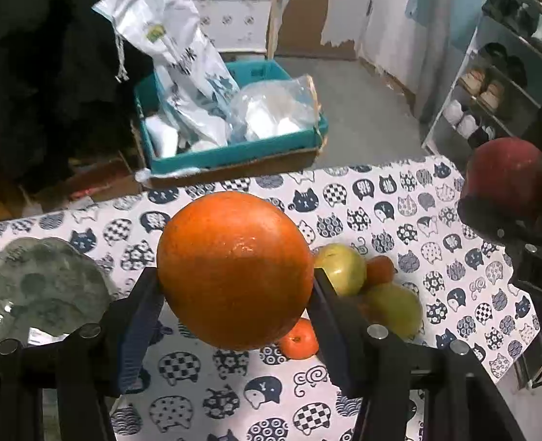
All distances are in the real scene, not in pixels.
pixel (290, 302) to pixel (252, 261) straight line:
0.8 inches
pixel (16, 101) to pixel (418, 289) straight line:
27.1 inches
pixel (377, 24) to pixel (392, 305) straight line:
71.0 inches
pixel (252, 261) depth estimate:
3.7 inches
